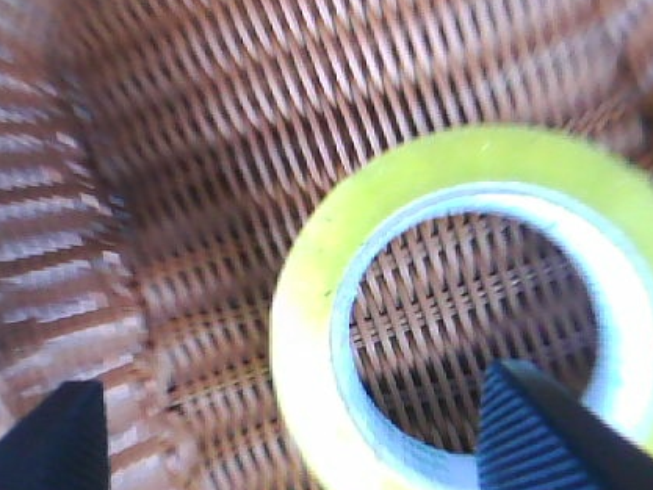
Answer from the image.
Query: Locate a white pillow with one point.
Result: Not visible.
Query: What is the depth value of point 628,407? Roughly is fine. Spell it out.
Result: Eight inches.
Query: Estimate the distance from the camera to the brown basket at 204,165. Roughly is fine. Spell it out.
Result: Ten inches.
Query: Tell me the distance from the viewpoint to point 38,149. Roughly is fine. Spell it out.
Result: Ten inches.
